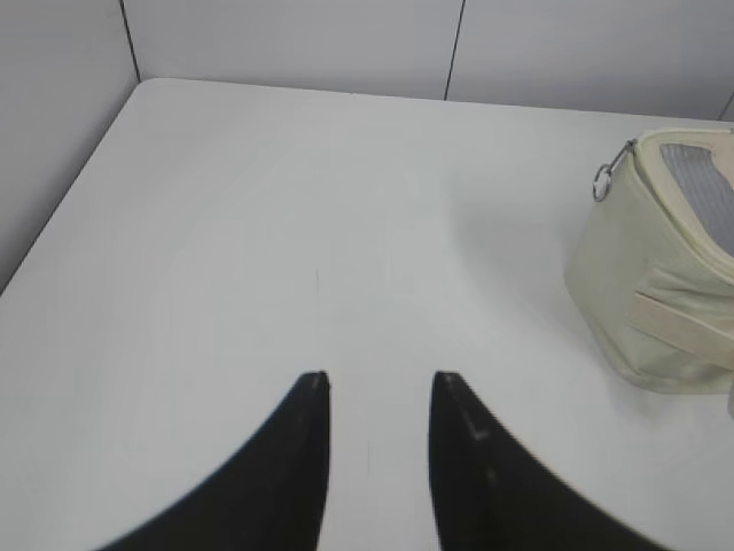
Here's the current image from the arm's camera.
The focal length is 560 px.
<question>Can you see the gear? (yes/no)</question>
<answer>No</answer>
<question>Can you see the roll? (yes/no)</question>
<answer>No</answer>
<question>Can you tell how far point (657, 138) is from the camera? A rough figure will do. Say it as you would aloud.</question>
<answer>Thirty-five centimetres</answer>
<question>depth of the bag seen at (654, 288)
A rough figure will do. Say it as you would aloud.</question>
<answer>Thirty-three centimetres</answer>
